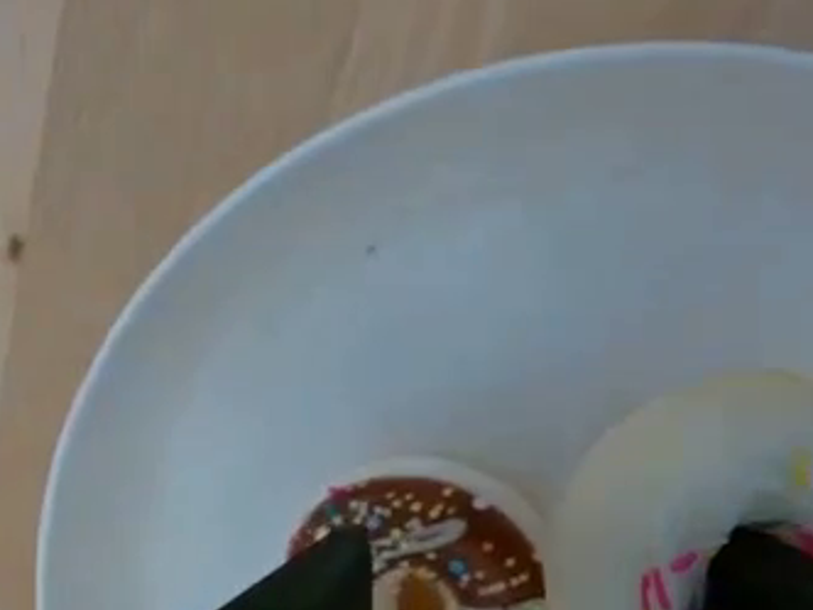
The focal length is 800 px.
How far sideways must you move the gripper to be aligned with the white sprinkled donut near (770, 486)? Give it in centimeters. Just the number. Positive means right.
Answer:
3.0
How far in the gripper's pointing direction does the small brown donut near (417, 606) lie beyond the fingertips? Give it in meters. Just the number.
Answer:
0.011
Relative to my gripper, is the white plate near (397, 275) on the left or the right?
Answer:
left
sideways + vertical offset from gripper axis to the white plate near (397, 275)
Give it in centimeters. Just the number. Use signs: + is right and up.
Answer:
-2.0, 3.1
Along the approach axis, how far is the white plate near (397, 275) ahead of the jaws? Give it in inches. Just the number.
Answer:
1.3
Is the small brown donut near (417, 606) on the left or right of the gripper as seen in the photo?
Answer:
left
